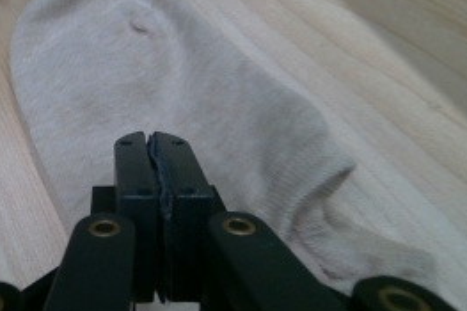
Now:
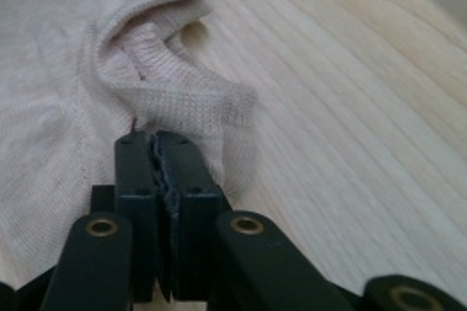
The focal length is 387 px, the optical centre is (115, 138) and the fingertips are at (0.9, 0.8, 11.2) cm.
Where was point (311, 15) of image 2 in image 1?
[305, 84]
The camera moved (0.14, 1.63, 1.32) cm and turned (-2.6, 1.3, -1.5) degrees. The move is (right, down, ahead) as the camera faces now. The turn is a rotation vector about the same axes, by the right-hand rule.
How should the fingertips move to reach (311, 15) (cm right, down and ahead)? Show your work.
In image 1: (305, 84)
Lens distortion: small
With the camera's turn undone = (305, 84) rotated by (2.6, -1.3, 1.5) degrees = (297, 72)
Disparity in y = 72 - 15 = 57 px
Pixels from centre = 72 - 138 = -66 px
Depth = (focal length × move down - pixels from centre × move ahead) / disparity = (387 × 1.63 - (-66) × 1.32) / 57 = (630.81 - (-87.12)) / 57 = 717.93 / 57 = 12.6 cm
Right of the camera = (x - centre x) × depth / focal length = (311 - 115) × 12.6 / 387 = 6.4 cm
Down from the camera = (y - centre y) × depth / focal length = (15 - 138) × 12.6 / 387 = -4.0 cm
From the fingertips = (right, down, depth) - fingertips = (6.4, -4.0, 12.6) - (0.9, 0.8, 11.2) = (5.5, -4.8, 1.4) cm
Between the fingers? no
